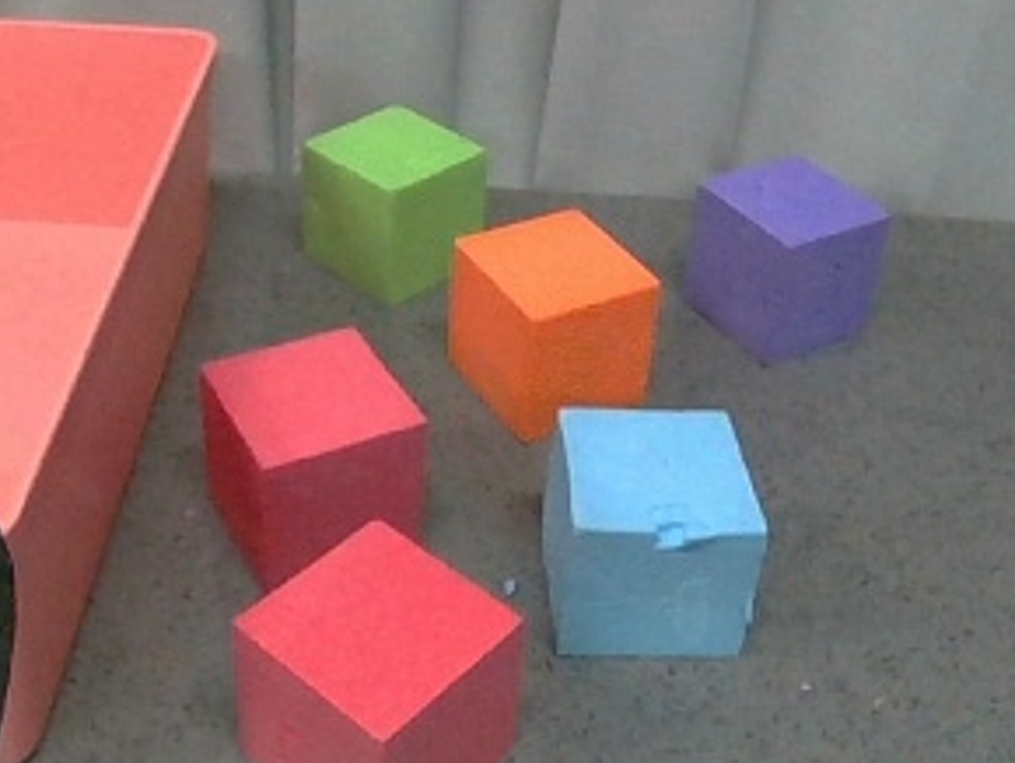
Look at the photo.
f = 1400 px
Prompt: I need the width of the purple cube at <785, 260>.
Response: 82 mm

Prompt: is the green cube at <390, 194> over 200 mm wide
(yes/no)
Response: no

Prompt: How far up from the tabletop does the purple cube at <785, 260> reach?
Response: 63 mm

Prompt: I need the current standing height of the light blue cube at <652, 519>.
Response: 60 mm

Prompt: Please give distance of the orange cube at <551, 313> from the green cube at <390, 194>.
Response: 111 mm

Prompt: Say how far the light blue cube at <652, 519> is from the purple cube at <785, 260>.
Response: 187 mm

